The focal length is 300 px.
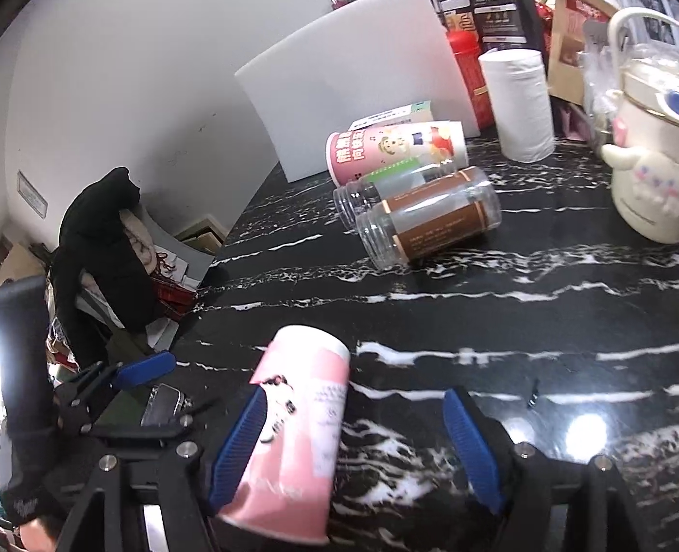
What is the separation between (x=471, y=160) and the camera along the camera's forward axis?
1.115 feet

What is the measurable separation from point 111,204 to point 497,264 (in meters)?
0.992

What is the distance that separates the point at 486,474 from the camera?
6.5 centimetres

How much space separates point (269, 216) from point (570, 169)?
0.455 meters

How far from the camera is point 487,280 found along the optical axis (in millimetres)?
224

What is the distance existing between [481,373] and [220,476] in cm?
17.5

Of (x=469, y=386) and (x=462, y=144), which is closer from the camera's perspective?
(x=469, y=386)

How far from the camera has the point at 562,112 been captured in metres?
0.268

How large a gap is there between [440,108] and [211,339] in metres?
0.442

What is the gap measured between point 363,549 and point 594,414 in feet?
0.577

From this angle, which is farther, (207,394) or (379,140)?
(379,140)

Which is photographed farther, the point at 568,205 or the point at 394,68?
the point at 394,68

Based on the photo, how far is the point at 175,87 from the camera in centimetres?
62.5

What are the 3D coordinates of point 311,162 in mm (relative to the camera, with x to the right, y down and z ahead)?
(-52, -205, 507)

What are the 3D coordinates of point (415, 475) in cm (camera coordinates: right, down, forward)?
(4.8, 12.7, 15.6)

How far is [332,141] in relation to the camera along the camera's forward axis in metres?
0.353

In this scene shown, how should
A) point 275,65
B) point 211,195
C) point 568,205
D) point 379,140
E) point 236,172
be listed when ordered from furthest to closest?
point 211,195 > point 236,172 > point 275,65 > point 379,140 > point 568,205

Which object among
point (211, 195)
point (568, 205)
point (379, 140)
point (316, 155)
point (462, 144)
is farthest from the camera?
point (211, 195)

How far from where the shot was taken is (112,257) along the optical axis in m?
0.717

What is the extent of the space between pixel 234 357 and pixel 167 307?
0.716 m

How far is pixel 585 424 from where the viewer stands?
0.393 feet

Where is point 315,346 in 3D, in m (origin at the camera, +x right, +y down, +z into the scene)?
(-0.016, 0.047, 0.195)

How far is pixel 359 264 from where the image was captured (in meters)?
0.310
